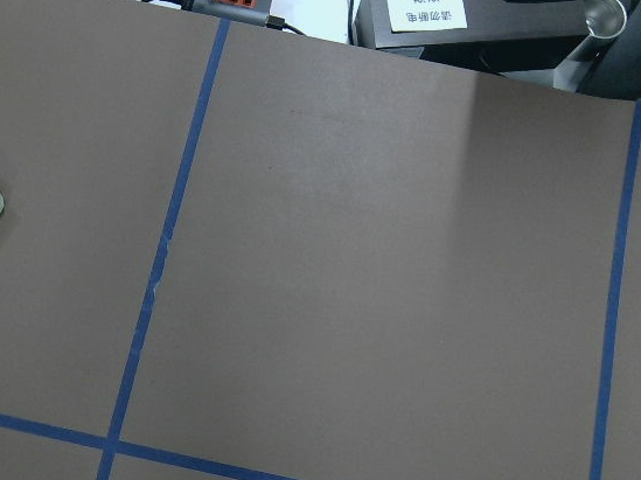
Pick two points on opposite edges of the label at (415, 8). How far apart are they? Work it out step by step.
Actual size ≈ 8.0 cm
Opposite edges: (388, 10), (464, 6)
Apparent size = √((464 − 388)² + (10 − 6)²) = 76 px
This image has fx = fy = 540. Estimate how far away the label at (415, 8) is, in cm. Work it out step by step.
Distance = focal length × actual size ÷ apparent size = 540 × 8.0 ÷ 76 = 56.8 cm
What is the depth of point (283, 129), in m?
0.499
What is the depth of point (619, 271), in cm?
48.3
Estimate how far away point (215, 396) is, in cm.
45.5
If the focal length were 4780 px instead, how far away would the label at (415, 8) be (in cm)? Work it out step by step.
Distance = focal length × actual size ÷ apparent size = 4780 × 8.0 ÷ 76 = 503.2 cm
